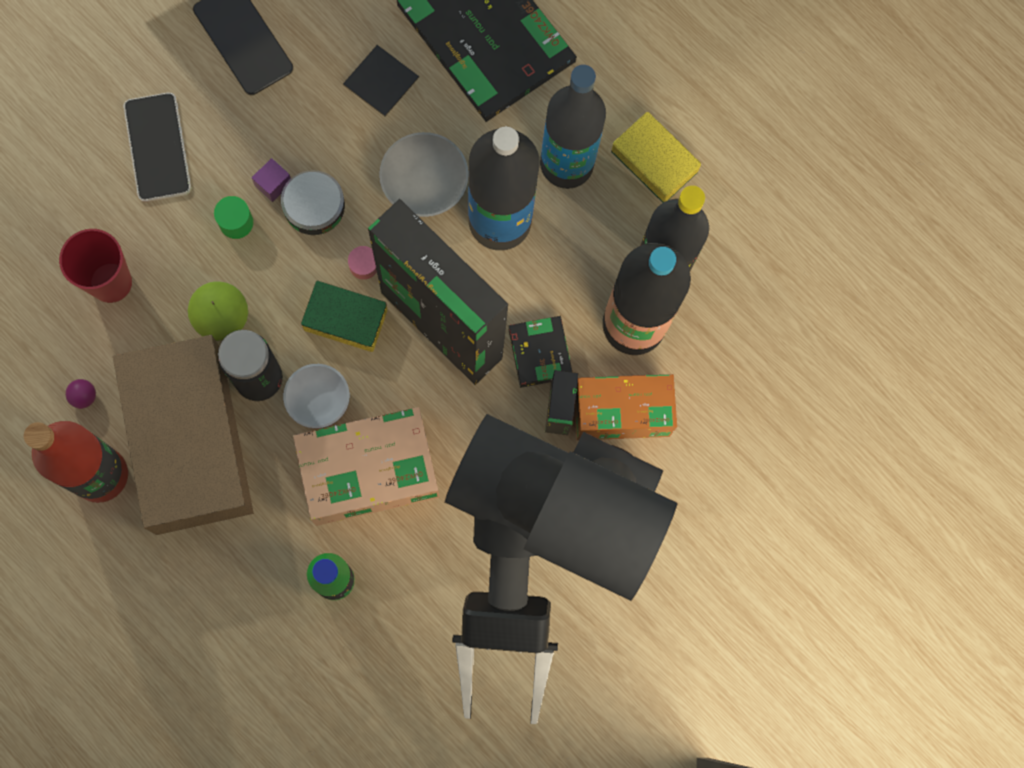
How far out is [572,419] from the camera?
6.440 feet

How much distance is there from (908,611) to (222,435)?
928 mm

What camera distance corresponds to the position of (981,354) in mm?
2085

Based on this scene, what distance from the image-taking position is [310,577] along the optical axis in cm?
188.7

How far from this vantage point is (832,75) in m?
2.163

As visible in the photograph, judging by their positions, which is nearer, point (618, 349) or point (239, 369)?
point (239, 369)

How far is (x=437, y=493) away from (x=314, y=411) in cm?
20.7

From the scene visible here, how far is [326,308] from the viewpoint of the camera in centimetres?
203.3

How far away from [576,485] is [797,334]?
77.9 centimetres

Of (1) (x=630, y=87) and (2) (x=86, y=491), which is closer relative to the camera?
(2) (x=86, y=491)

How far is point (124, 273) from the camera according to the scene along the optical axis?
6.530 ft

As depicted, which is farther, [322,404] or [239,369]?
[322,404]

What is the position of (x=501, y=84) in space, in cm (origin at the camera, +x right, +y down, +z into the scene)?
(-1.5, -41.9, 212.2)

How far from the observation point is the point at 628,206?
2113 millimetres

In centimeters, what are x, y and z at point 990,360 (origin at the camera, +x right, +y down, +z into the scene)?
(65.7, -3.2, 208.3)

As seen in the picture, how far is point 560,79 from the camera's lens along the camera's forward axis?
214.9 cm

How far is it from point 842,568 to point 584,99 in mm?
707
